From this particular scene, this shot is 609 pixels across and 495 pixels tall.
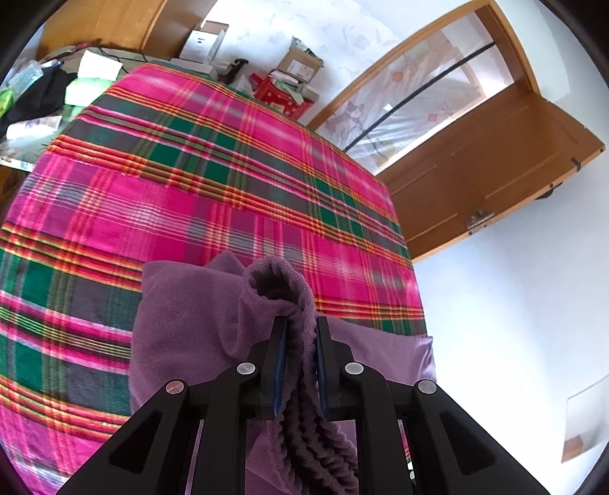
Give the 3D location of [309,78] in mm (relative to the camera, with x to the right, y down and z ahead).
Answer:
(32, -965, 951)

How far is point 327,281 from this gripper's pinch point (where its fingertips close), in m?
0.21

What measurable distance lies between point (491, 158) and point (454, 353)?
1.21 metres

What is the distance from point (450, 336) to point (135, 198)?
1549 mm

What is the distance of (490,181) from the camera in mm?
944

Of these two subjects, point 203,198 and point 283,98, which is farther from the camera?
point 283,98

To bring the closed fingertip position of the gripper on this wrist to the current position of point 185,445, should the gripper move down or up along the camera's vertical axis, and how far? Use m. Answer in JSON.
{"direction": "down", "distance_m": 0.021}

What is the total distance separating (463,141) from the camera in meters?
1.20

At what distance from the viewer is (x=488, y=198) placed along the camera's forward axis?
0.93m

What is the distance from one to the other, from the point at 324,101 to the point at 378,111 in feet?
1.76

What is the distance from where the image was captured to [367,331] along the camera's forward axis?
1.060 feet

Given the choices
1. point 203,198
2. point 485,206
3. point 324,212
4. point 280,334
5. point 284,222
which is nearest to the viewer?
point 280,334

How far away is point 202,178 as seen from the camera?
0.871 ft

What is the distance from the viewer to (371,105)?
1398mm

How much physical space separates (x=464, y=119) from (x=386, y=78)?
706 millimetres

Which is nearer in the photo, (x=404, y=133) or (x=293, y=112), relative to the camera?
(x=293, y=112)

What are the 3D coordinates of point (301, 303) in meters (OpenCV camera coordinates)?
(-0.001, 0.020, 0.116)

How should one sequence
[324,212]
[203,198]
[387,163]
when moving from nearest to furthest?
1. [203,198]
2. [324,212]
3. [387,163]

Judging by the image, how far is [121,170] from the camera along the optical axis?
19.3 cm

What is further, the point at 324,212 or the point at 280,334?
the point at 324,212

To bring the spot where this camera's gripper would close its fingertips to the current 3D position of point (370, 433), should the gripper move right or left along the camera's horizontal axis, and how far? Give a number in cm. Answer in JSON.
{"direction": "right", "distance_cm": 1.8}

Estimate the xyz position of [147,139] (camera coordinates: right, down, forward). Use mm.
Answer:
(-205, -161, 227)

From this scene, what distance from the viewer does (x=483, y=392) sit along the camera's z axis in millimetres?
914

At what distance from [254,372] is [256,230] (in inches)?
9.14

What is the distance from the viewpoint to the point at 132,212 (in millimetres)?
193

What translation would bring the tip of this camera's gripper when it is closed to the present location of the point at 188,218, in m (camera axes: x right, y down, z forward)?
(-0.127, -0.083, 0.105)

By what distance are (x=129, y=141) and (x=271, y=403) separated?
324 millimetres
